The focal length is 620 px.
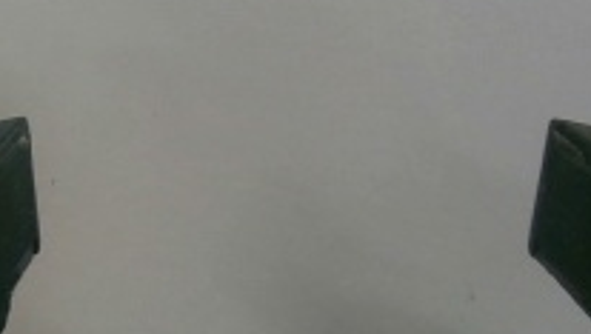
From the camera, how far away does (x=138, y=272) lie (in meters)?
0.146

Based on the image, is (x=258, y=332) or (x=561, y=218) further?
(x=258, y=332)

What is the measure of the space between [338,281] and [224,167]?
0.132ft

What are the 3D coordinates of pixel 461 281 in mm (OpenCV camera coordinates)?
(38, 26, 153)

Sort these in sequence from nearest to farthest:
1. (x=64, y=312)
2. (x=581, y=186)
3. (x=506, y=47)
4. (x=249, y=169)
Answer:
(x=581, y=186)
(x=64, y=312)
(x=249, y=169)
(x=506, y=47)

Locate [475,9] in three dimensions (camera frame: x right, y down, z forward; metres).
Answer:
(0.054, -0.048, 0.191)

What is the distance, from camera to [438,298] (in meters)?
0.150

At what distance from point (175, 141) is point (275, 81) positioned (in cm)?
3.3

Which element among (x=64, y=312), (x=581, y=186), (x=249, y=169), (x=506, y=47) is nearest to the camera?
(x=581, y=186)

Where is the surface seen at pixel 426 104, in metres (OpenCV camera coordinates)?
(0.035, -0.018, 0.174)

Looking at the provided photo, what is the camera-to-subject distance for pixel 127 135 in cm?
16.2

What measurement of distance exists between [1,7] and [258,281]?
115 mm

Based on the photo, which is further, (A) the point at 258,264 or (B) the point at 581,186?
(A) the point at 258,264

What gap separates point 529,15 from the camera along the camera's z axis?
19.2 centimetres

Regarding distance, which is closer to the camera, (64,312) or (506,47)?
(64,312)

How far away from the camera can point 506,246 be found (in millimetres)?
157

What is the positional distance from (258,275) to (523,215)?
0.222 feet

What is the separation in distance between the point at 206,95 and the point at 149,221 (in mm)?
39

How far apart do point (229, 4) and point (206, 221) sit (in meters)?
0.071

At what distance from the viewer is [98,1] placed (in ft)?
0.598

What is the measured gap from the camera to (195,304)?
14.4cm

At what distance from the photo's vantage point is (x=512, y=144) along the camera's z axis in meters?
0.171

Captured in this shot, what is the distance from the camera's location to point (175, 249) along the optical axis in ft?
0.491
